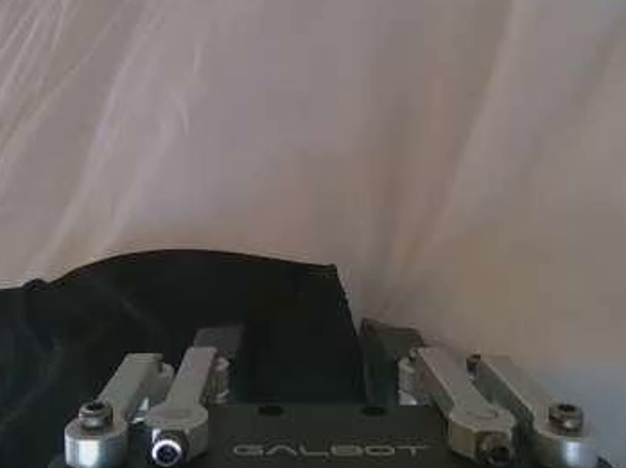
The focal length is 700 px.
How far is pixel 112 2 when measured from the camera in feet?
1.831

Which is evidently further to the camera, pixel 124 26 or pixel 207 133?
pixel 124 26

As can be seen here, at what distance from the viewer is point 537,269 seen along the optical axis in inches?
6.82

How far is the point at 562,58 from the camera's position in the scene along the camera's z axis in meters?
0.205

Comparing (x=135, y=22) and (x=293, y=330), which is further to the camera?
(x=135, y=22)

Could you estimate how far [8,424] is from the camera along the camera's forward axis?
0.812ft

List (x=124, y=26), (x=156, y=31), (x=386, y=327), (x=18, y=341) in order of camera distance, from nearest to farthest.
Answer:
(x=386, y=327) → (x=18, y=341) → (x=156, y=31) → (x=124, y=26)

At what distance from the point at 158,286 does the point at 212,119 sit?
97mm

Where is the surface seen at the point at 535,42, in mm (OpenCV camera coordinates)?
(68, -59, 216)

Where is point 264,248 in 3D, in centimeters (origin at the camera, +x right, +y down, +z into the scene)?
(-1.7, 0.5, 23.9)

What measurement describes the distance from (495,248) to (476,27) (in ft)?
0.304

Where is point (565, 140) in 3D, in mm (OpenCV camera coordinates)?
(67, -25, 188)

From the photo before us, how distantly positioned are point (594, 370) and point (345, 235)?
89mm

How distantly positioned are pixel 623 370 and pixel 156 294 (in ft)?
0.483

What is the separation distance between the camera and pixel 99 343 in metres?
0.243

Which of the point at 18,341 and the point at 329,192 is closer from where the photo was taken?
the point at 329,192

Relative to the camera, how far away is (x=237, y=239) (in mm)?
251

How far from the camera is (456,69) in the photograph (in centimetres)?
23.5

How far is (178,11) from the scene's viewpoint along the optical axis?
426 millimetres

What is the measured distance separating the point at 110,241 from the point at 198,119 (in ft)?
0.220

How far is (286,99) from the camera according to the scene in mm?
287

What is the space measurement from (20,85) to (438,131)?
46.3 cm

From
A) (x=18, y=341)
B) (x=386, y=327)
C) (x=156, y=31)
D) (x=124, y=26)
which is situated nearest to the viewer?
(x=386, y=327)
